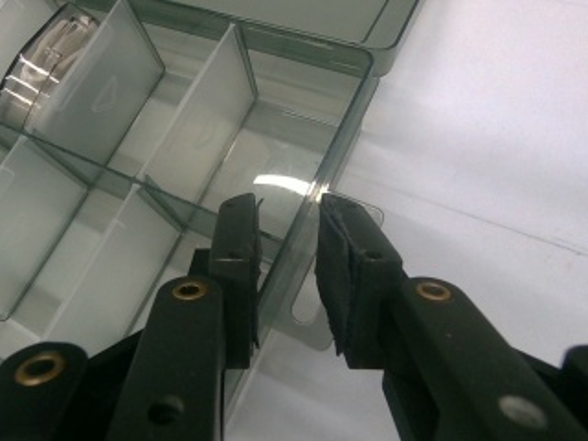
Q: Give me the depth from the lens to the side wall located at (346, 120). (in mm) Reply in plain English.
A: Along the camera's viewing axis, the side wall located at (346, 120) is 113 millimeters out.
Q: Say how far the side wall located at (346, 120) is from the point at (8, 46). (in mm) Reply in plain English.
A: The real-world distance between the side wall located at (346, 120) and the point at (8, 46) is approximately 144 millimeters.
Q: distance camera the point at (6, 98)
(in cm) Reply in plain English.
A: Measured from the camera, the point at (6, 98) is 13.1 centimeters away.
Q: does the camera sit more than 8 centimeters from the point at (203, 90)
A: Yes
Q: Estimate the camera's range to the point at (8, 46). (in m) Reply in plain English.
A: The distance from the camera to the point at (8, 46) is 0.152 meters.
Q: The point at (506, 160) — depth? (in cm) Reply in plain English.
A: From the viewpoint of this photo, the point at (506, 160) is 15.1 centimeters away.
